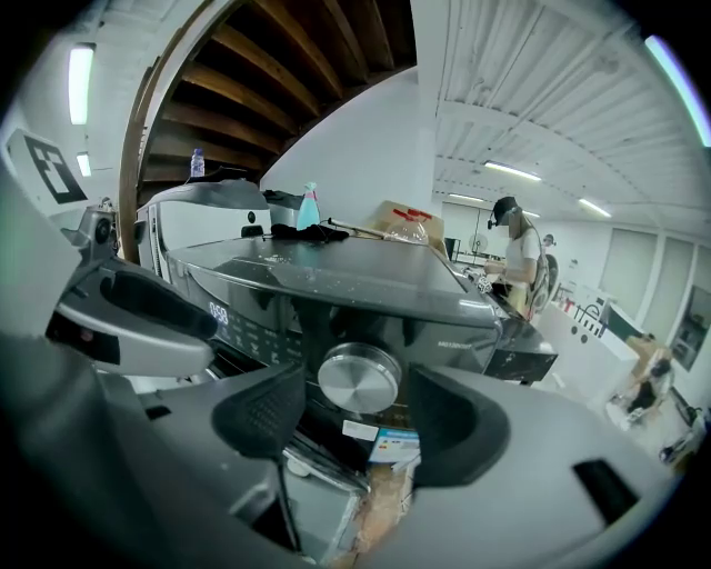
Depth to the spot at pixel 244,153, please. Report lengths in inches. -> 49.0 in
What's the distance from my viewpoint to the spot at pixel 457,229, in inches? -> 218.2 in
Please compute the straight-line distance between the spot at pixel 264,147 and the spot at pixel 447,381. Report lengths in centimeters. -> 194.4 cm
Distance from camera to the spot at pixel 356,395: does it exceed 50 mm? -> yep
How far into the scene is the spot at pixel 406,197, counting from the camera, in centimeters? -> 141.1 cm
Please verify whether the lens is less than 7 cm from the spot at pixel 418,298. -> nope
